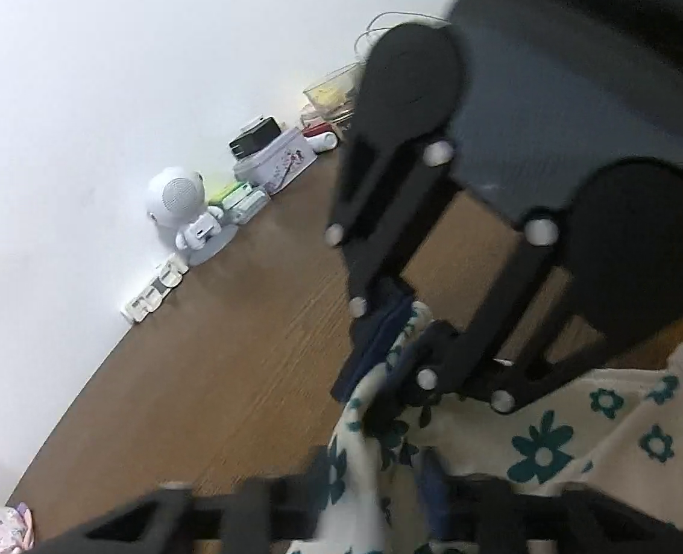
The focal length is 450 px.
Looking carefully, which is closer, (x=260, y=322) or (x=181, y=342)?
(x=260, y=322)

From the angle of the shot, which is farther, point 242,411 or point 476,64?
point 242,411

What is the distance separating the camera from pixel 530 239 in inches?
4.54

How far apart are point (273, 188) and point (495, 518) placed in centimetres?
60.5

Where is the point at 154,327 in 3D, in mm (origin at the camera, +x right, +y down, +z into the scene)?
(-231, 55, 517)

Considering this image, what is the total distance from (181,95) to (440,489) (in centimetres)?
68.0

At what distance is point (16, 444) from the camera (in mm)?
473

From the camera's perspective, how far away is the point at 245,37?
67.3 cm

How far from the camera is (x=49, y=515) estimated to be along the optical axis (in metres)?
0.35

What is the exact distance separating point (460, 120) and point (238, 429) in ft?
0.74

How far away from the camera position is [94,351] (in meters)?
0.56

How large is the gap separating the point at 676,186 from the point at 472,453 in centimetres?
12.1

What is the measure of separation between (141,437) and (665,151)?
0.39 m

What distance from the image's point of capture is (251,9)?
0.67 m

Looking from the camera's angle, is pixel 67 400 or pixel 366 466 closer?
pixel 366 466

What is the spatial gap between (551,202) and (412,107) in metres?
0.05

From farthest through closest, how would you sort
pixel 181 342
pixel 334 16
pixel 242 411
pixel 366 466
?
pixel 334 16
pixel 181 342
pixel 242 411
pixel 366 466

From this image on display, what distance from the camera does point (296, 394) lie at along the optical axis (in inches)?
10.17

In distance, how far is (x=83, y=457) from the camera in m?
0.39

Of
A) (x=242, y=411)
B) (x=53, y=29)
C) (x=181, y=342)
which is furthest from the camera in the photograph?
(x=53, y=29)

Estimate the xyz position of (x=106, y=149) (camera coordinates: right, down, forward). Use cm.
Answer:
(-33.4, -19.3, 56.1)

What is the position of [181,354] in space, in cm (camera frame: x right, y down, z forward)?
(-15.4, 7.1, 40.7)

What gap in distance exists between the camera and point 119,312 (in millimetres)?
584
